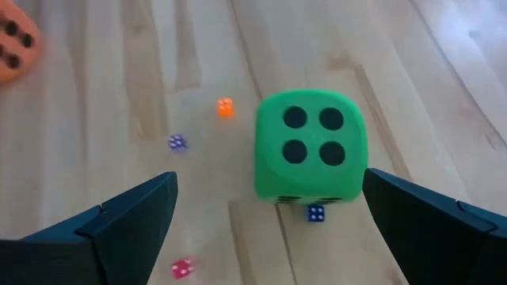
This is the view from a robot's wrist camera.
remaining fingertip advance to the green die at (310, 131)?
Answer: The green die at (310, 131): 0.074 m.
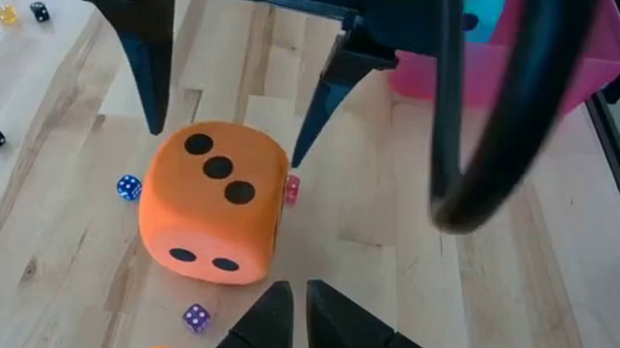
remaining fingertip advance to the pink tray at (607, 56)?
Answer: The pink tray at (607, 56): 0.275 m.
